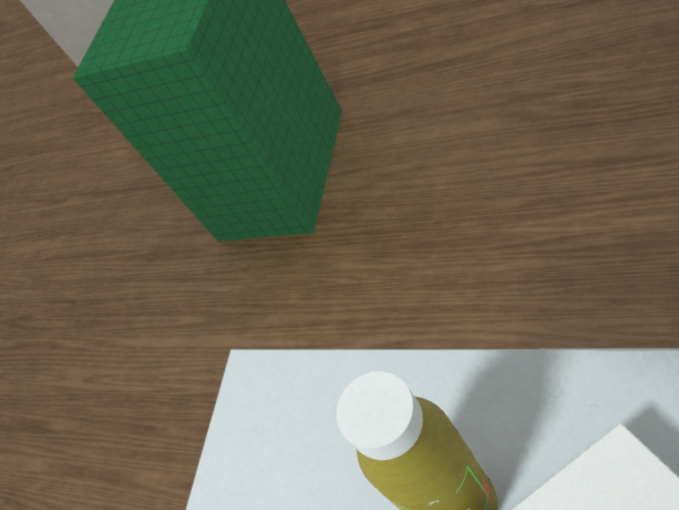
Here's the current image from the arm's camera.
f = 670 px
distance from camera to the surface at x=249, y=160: 1.5 m
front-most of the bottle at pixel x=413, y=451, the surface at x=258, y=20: the bottle at pixel x=413, y=451
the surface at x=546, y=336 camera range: 1.3 m
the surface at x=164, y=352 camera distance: 1.6 m
